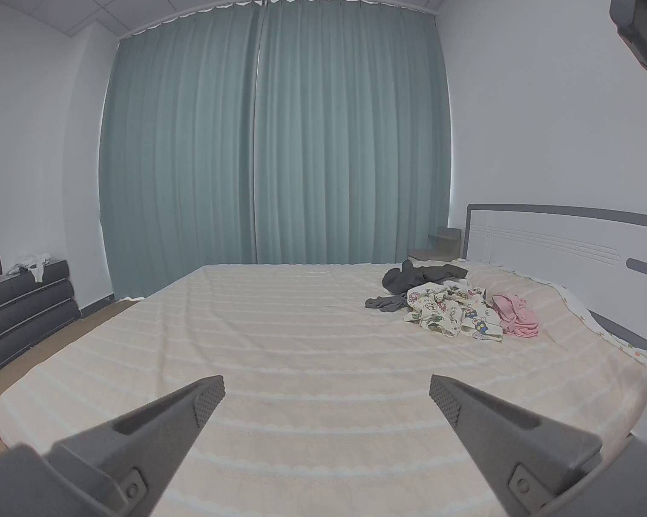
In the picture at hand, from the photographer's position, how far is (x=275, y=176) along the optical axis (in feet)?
5.46

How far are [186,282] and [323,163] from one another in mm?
1294

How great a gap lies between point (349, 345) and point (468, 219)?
149.4cm

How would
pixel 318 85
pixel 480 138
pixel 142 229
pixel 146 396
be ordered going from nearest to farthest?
pixel 146 396
pixel 480 138
pixel 318 85
pixel 142 229

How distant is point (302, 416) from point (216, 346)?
1.089ft

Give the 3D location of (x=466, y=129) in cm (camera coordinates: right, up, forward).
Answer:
(113.3, 105.1, 142.7)

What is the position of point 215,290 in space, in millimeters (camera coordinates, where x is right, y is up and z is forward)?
(-519, -150, 991)

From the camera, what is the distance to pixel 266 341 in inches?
23.12

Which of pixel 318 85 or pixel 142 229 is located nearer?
pixel 318 85

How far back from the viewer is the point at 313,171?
1.68 m

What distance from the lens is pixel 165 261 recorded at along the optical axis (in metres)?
1.78

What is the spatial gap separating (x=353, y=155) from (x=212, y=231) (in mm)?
1303

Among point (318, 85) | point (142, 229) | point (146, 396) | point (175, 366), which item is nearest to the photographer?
point (146, 396)

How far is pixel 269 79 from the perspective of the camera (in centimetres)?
150.0

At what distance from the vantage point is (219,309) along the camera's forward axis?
0.78 meters

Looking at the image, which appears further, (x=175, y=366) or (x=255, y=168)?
(x=255, y=168)

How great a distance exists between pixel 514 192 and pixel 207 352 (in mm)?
1670

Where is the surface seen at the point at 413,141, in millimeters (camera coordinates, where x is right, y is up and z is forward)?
(765, 1005, 1683)

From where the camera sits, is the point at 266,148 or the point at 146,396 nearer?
the point at 146,396

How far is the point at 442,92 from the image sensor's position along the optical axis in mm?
1564

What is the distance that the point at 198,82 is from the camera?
1.45 metres

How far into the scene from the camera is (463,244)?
1561 millimetres

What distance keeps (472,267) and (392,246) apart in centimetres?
86.5
